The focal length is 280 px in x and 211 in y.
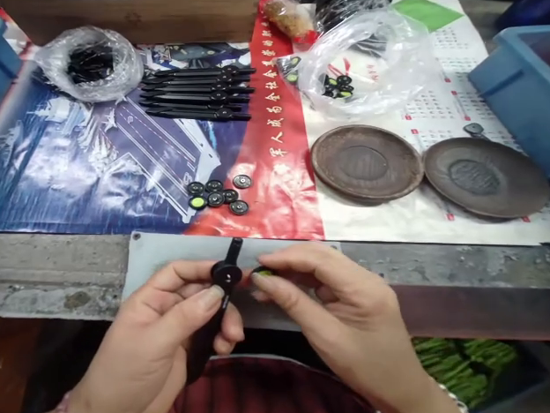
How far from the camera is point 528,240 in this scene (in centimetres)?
35.9

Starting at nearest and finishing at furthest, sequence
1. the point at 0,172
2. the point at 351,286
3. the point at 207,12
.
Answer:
the point at 351,286 → the point at 0,172 → the point at 207,12

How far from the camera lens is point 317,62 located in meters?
0.287

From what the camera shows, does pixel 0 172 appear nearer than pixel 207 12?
Yes

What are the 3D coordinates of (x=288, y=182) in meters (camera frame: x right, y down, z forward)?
(0.014, -0.037, 0.319)

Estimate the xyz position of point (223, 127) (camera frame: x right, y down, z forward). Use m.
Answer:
(-0.062, -0.128, 0.325)

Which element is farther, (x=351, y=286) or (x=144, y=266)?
(x=144, y=266)

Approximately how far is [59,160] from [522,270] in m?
0.498

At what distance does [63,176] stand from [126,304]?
198 mm

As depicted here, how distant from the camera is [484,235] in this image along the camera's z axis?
35.1 cm

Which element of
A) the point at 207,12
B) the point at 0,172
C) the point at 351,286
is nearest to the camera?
the point at 351,286

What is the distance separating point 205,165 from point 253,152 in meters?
0.061

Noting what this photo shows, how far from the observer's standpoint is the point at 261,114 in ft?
1.111

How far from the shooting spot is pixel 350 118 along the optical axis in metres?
0.360

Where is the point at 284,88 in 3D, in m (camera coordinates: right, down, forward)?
(0.015, -0.208, 0.354)

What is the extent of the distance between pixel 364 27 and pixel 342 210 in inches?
10.20

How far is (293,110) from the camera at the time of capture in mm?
352

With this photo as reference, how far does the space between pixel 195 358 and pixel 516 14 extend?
2.218ft

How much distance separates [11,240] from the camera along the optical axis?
24.4 cm

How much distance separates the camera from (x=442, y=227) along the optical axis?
0.342 m

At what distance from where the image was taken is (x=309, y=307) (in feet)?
0.687

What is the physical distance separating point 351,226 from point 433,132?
19.7 cm
